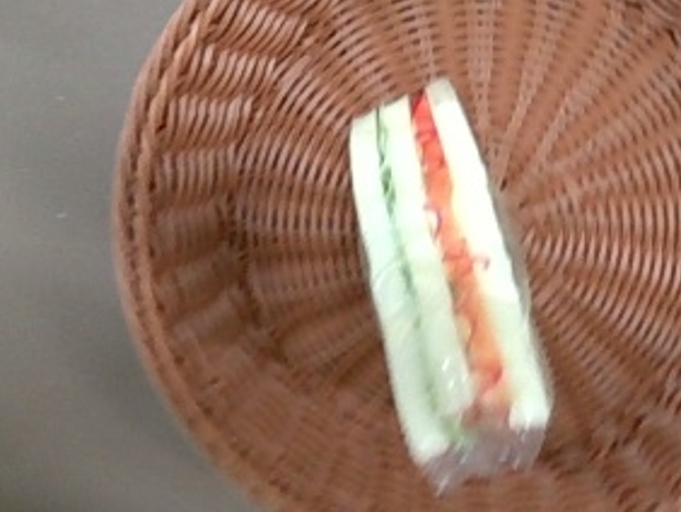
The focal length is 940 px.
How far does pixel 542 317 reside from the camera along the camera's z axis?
402 millimetres

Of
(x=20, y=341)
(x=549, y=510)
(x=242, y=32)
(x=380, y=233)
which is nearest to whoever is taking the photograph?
(x=380, y=233)

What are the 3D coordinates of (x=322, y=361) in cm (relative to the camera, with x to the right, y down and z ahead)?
(-0.7, 4.7, 42.1)

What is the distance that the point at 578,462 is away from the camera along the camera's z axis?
407 mm

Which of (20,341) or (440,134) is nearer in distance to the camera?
(440,134)

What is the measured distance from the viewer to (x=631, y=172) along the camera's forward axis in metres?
0.381

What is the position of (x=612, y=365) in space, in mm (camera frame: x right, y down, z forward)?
(119, 48, 402)

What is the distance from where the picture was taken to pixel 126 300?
0.382 m

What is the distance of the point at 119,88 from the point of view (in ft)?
1.378

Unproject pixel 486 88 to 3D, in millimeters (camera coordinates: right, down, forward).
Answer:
(61, -69, 384)

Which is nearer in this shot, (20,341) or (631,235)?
(631,235)

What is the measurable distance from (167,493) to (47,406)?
7.0 centimetres

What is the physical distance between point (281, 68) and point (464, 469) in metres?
0.189

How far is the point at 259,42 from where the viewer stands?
380mm

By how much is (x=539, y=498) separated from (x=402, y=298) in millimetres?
134

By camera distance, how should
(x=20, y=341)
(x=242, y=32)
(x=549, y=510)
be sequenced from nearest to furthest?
(x=242, y=32), (x=549, y=510), (x=20, y=341)

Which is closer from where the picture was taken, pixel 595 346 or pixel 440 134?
pixel 440 134

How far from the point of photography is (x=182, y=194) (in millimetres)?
386

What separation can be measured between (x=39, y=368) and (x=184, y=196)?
12.6cm

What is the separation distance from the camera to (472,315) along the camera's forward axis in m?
0.312

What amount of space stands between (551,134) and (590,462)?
145 mm

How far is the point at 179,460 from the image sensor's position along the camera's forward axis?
453 millimetres

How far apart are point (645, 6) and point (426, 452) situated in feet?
0.664
